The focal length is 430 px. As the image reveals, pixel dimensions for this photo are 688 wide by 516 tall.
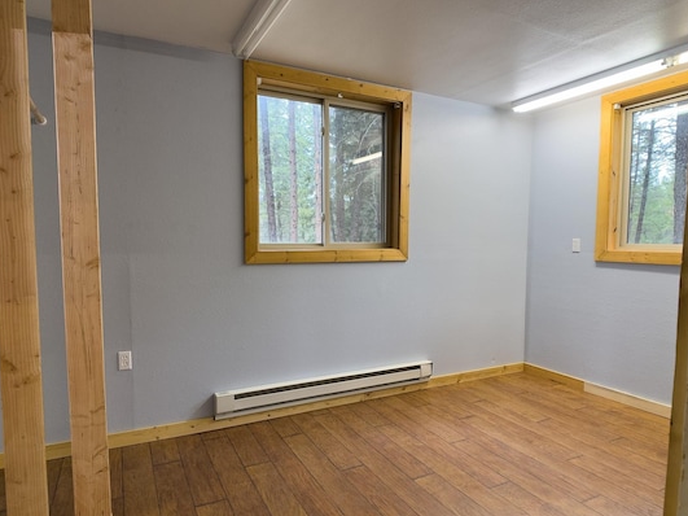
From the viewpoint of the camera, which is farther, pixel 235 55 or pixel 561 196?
pixel 561 196

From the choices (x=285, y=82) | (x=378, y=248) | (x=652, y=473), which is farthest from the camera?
(x=378, y=248)

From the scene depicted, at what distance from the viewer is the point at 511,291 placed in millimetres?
3912

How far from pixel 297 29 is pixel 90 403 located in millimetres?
2067

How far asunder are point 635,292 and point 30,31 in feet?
13.5

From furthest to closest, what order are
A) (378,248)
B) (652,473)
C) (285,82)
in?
(378,248), (285,82), (652,473)

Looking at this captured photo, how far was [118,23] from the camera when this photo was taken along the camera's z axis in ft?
7.47

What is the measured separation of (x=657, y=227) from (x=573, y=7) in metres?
1.85

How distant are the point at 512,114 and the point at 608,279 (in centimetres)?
159

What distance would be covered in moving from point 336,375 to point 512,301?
72.9 inches

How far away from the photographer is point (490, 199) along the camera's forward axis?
12.3ft

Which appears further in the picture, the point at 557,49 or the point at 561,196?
the point at 561,196

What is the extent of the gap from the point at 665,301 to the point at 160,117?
3.52 metres

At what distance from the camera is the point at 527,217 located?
13.0 ft

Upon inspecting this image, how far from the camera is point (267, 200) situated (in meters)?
2.94

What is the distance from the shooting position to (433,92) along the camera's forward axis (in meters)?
3.34

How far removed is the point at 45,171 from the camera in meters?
2.28

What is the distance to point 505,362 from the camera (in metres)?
3.92

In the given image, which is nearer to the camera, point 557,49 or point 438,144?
point 557,49

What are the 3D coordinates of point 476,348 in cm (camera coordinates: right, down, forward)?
(116, 79, 374)

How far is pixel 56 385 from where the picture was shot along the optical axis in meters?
2.32

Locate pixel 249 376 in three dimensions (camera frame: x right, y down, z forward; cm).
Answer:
(-62, 78, 282)

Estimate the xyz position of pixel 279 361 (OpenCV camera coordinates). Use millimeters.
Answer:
(-441, 703, 2914)
